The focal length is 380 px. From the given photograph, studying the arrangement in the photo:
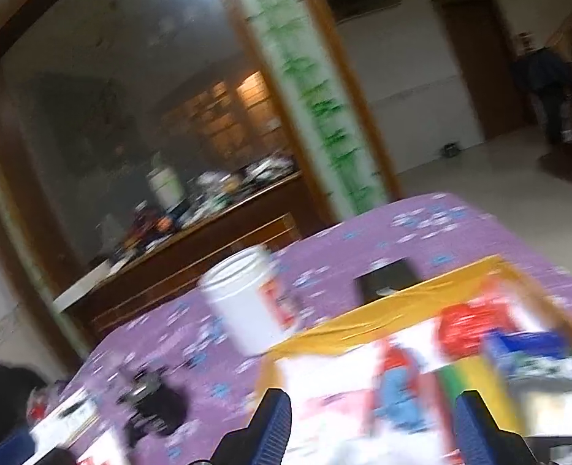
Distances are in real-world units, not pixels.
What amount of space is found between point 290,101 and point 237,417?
121.8cm

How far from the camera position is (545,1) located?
10.827 feet

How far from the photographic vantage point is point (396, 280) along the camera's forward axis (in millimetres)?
425

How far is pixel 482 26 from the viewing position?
3757mm

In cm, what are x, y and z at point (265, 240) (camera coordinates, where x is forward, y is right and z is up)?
(132.4, -7.3, -2.8)

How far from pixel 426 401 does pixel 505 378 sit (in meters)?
0.057

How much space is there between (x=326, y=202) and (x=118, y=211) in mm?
912

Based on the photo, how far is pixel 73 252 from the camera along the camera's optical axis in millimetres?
1629

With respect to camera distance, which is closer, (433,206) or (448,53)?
(433,206)

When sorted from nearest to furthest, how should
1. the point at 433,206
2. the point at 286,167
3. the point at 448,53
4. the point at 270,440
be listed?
the point at 270,440
the point at 433,206
the point at 286,167
the point at 448,53

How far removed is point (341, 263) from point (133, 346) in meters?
0.450

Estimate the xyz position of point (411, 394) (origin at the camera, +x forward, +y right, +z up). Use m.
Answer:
(0.219, 0.080, -0.105)

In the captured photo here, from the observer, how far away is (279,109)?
127.5 cm

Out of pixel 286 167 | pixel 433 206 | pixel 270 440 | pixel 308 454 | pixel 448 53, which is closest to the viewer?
pixel 270 440

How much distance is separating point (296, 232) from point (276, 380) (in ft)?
3.299

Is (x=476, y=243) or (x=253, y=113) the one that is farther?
(x=253, y=113)

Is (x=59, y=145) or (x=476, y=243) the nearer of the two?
(x=476, y=243)

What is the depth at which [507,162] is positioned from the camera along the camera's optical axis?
323.2cm

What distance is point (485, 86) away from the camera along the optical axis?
397.9 centimetres

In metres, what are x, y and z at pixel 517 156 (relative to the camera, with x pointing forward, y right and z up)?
(3.267, 2.275, 0.867)

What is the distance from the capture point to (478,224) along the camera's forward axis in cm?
47.5

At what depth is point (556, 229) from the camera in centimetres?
173.7

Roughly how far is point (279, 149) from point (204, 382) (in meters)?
1.063
